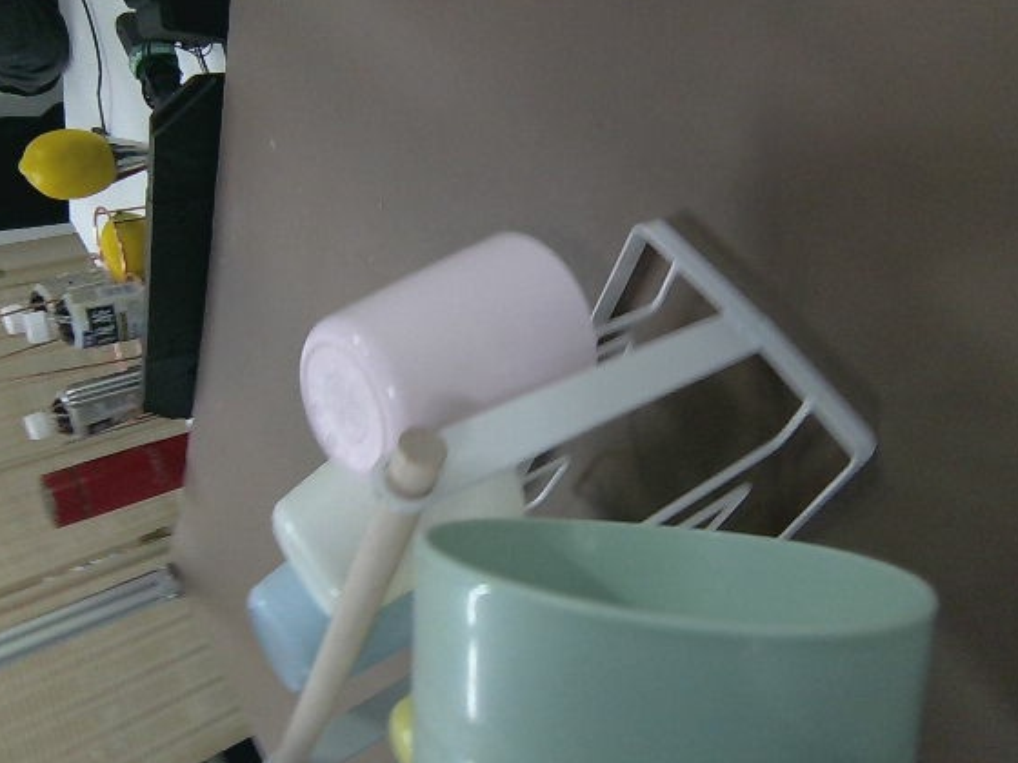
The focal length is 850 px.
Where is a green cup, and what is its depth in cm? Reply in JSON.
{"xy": [622, 656], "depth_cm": 15.5}
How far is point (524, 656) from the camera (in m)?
0.161
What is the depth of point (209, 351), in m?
0.750
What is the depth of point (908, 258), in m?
0.290
